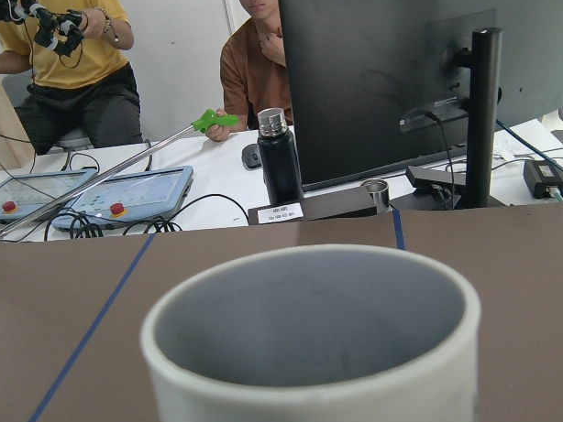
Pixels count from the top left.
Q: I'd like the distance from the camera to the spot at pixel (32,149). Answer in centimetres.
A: 147.1 cm.
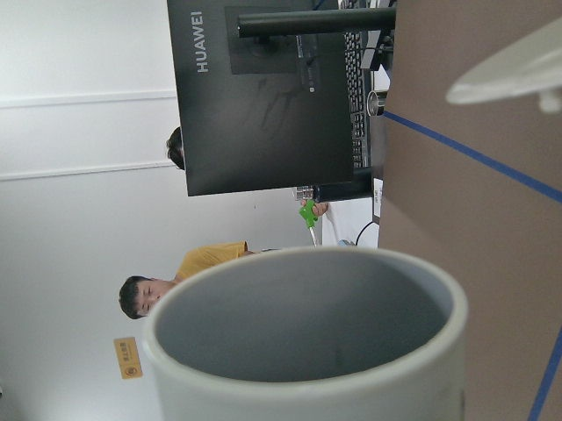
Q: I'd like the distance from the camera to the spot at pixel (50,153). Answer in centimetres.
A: 241.1 cm.
